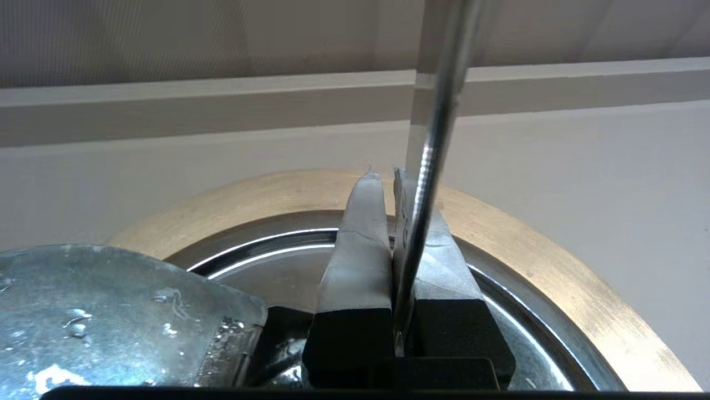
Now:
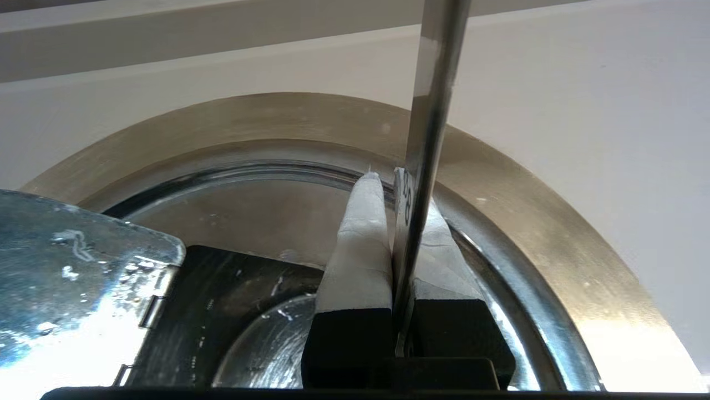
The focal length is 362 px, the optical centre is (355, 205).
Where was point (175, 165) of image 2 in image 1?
[253, 230]
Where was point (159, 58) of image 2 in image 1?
[225, 130]
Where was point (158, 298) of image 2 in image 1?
[247, 356]
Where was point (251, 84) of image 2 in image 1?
[311, 158]
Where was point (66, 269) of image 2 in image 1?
[166, 326]
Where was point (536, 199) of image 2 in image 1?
[577, 271]
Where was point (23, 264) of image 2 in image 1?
[129, 320]
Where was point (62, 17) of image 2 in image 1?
[148, 92]
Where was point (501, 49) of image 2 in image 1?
[523, 141]
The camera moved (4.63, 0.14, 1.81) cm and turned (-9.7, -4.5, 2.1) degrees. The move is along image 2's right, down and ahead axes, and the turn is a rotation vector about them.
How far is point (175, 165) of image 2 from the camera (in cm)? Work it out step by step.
In image 1: (253, 230)
Lens distortion: small
With the camera's turn undone = (253, 230) rotated by (9.7, 4.5, -2.1) degrees = (283, 172)
Disparity in x = 283 − 175 = 108 px
Pixels from centre = 283 − 355 = -72 px
Depth = (focal length × move right − pixels from centre × move ahead) / disparity = (362 × 4.63 − (-72) × 1.81) / 108 = (1676.06 − (-130.32)) / 108 = 1806.38 / 108 = 16.7 cm
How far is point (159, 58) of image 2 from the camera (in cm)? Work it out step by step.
In image 1: (225, 130)
Lens distortion: small
With the camera's turn undone = (225, 130) rotated by (9.7, 4.5, -2.1) degrees = (247, 70)
Disparity in x = 247 − 159 = 88 px
Pixels from centre = 247 − 355 = -108 px
Depth = (focal length × move right − pixels from centre × move ahead) / disparity = (362 × 4.63 − (-108) × 1.81) / 88 = (1676.06 − (-195.48)) / 88 = 1871.54 / 88 = 21.3 cm
